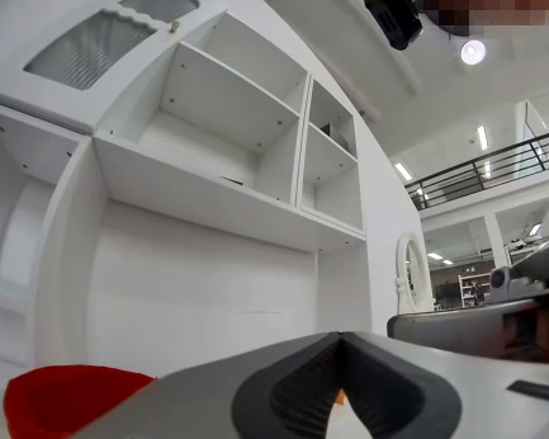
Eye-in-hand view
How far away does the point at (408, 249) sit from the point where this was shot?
about 1.24 metres
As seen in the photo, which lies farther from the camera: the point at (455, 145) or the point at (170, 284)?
the point at (455, 145)
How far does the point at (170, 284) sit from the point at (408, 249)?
about 1.53 metres
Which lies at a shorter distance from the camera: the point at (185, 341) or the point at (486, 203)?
the point at (185, 341)
